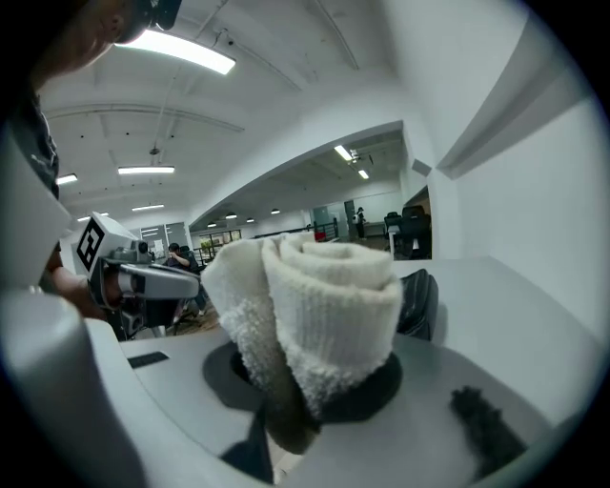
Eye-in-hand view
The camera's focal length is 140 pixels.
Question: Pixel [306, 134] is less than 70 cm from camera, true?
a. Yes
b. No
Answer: b.

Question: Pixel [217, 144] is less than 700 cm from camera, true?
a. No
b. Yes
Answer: b.

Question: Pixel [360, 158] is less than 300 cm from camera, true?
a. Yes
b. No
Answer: b.

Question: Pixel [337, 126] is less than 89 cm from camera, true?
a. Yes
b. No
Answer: b.

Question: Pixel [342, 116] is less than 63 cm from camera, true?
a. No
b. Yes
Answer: a.

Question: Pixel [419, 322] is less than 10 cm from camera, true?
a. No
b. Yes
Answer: a.

